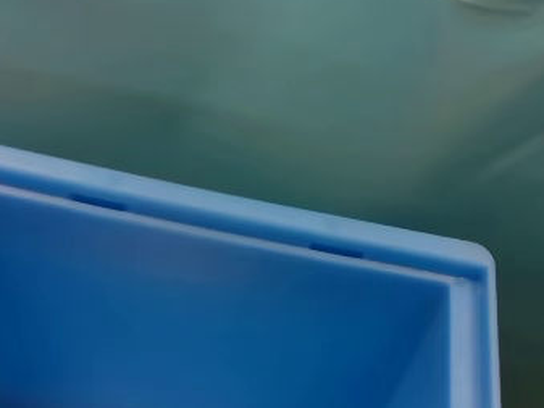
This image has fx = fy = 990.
(1) Roughly how far is the surface at (265, 294) from the surface at (21, 158) in the actual scene? A rough figure will do.
Solution: 8 cm
(2) The surface at (234, 228) — depth? A rough figure will do.
Solution: 27 cm
(3) What's the depth of the surface at (21, 158) in this frame? A rough figure will do.
Solution: 26 cm
(4) So how far is the surface at (234, 228) from the surface at (430, 347)? A rough figure will do.
Solution: 7 cm
